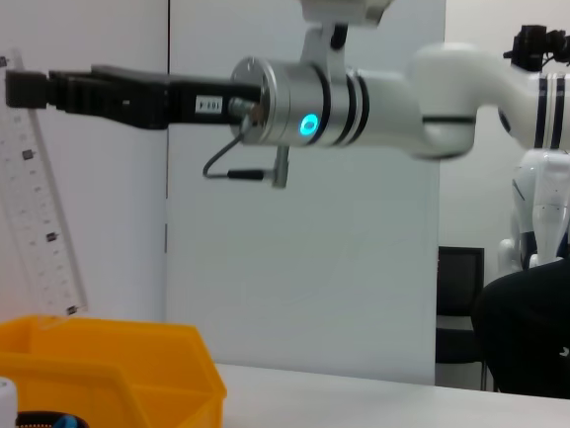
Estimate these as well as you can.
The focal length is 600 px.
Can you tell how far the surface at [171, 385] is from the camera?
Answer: around 57.8 cm
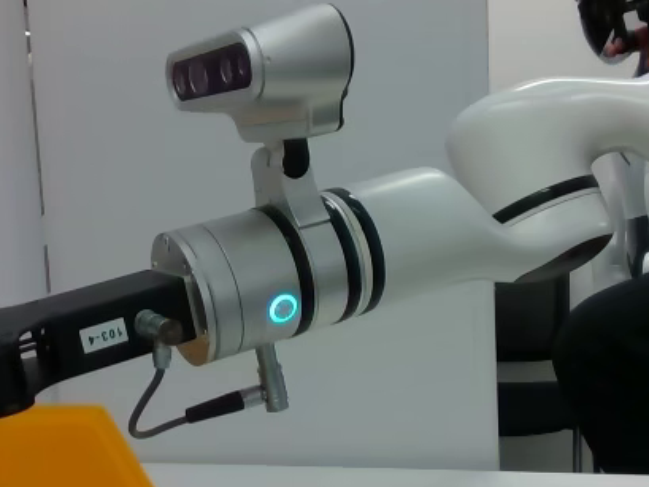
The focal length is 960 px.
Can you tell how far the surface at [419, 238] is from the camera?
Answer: around 46.8 cm
